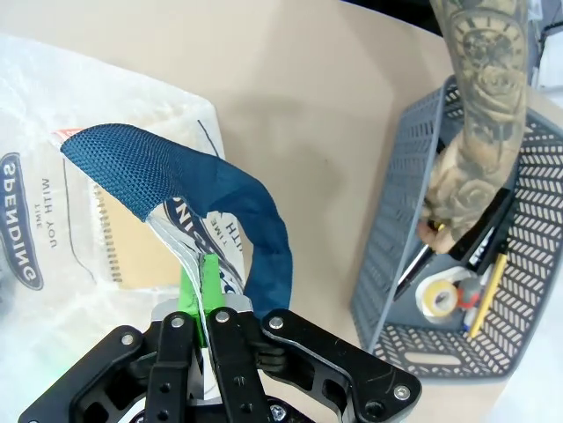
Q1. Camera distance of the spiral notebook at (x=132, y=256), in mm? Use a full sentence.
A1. Measured from the camera, the spiral notebook at (x=132, y=256) is 271 mm away.

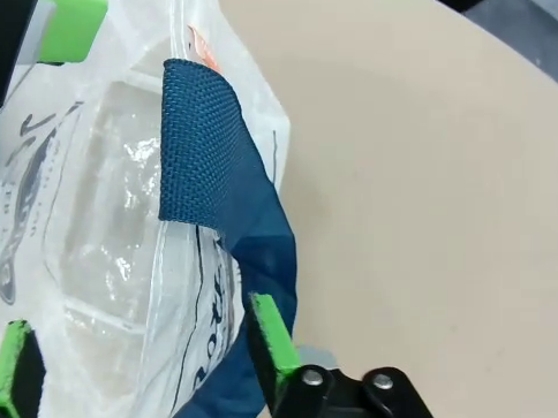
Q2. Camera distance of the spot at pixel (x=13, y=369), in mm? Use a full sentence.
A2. Measured from the camera, the spot at pixel (x=13, y=369) is 98 mm away.

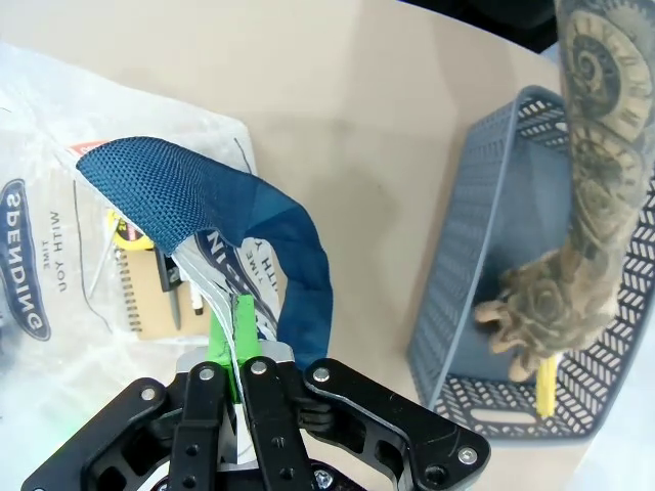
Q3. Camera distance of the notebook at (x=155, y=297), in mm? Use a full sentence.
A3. Measured from the camera, the notebook at (x=155, y=297) is 259 mm away.

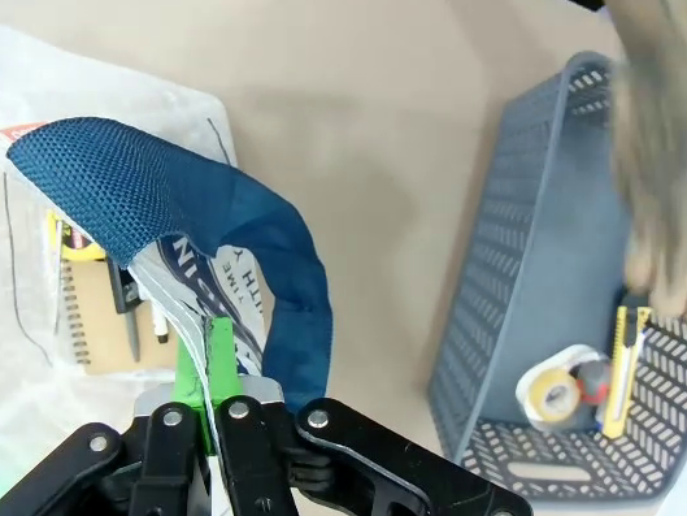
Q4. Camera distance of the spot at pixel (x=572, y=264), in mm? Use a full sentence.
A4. Measured from the camera, the spot at pixel (x=572, y=264) is 338 mm away.

